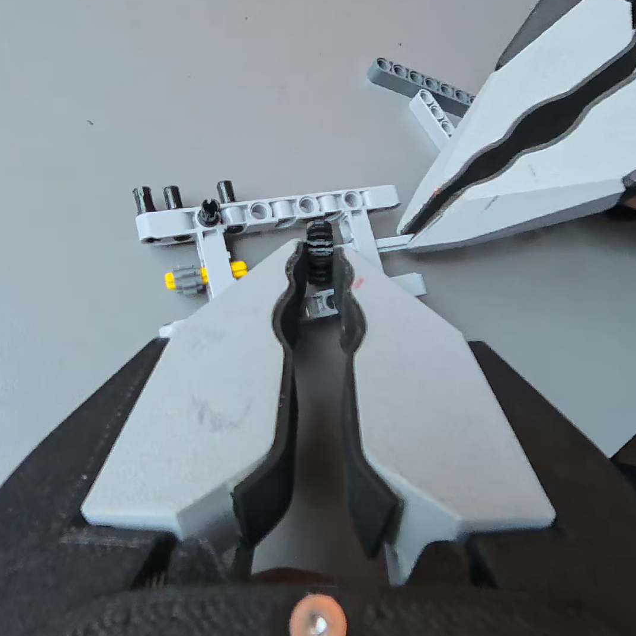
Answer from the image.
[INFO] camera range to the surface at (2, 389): 12.0 cm
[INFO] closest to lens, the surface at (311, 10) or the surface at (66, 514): the surface at (66, 514)
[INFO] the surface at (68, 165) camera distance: 14.0 cm
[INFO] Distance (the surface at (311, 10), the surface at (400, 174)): 8.1 cm
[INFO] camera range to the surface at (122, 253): 14.0 cm
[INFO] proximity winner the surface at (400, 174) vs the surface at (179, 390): the surface at (179, 390)
